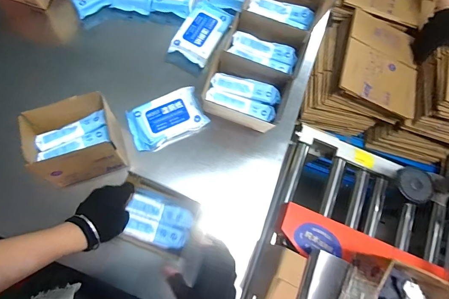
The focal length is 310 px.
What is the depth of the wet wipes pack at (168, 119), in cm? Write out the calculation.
Edges: (131, 136), (200, 105)
Physical size ≈ 17.6 cm
Size in pixels = sqrt((200 - 131)^2 + (136 - 105)^2) = 76 px
Distance from the camera = focal length * physical size / size in pixels = 310 * 17.6 / 76 = 71.8 cm
